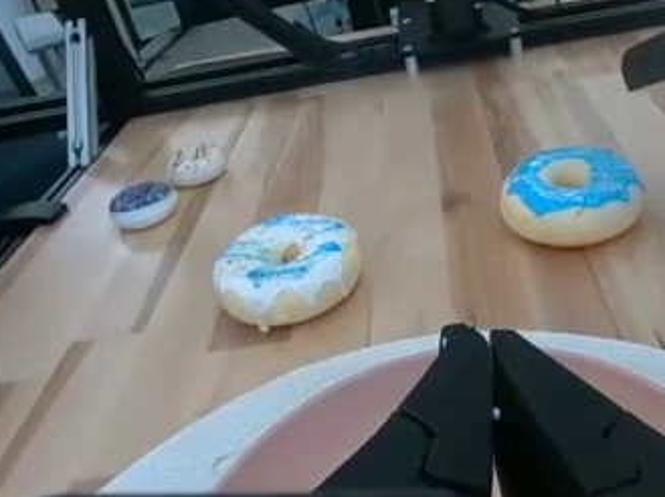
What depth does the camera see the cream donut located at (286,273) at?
35.5 centimeters

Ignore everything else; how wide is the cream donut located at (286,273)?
8.1 centimeters

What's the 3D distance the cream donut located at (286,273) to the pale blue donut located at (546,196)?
15.3 centimeters

